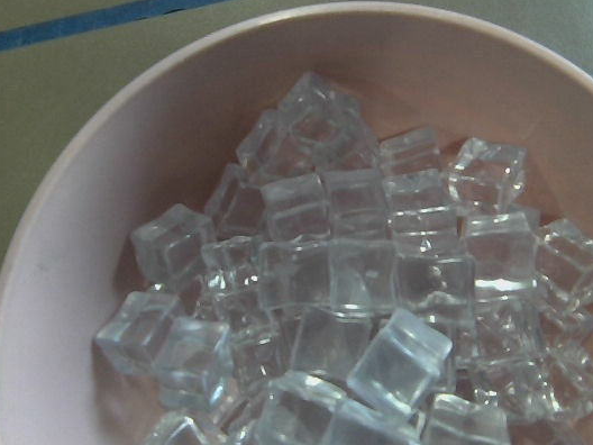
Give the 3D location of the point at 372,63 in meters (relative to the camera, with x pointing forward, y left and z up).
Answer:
(0.170, -0.025, 0.052)

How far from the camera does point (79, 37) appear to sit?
0.259 m

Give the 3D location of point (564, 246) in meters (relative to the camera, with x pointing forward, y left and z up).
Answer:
(0.177, -0.093, -0.008)

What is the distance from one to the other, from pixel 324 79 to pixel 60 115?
0.473 ft

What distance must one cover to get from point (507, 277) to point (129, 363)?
0.438ft

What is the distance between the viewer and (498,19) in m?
0.251

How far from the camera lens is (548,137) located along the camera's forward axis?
16.7cm

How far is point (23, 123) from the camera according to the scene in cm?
25.4

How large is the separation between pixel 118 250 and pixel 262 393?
71mm

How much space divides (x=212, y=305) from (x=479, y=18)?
18.8 centimetres

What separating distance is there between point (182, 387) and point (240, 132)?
9.2 centimetres

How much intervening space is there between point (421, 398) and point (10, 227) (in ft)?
0.654

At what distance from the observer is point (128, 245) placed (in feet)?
0.621

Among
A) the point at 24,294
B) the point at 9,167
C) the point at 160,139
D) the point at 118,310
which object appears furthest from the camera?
the point at 9,167

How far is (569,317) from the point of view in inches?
6.94

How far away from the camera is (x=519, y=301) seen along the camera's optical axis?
0.175m

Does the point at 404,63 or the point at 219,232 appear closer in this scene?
the point at 404,63

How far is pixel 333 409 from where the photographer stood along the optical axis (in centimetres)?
16.2

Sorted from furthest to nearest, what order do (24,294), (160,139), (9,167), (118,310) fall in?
(9,167) > (118,310) > (160,139) > (24,294)

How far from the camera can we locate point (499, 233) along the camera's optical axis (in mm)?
175

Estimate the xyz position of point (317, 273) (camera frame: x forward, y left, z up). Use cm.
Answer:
(17.9, -0.7, -1.8)

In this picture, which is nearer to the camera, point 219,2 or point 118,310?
point 118,310
